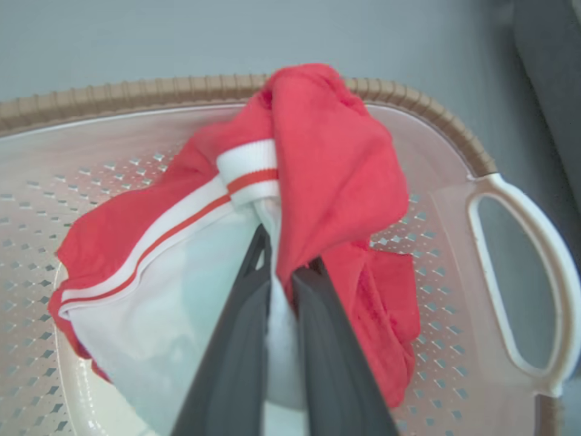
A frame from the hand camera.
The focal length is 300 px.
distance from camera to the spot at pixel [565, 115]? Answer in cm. around 28.4 centimetres
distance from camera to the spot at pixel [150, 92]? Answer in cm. around 11.8 centimetres
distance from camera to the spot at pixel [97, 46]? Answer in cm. around 28.1 centimetres
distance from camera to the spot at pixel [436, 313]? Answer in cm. around 17.8 centimetres
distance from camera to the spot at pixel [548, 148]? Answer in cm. around 34.7 centimetres
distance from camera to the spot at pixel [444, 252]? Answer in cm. around 16.8 centimetres
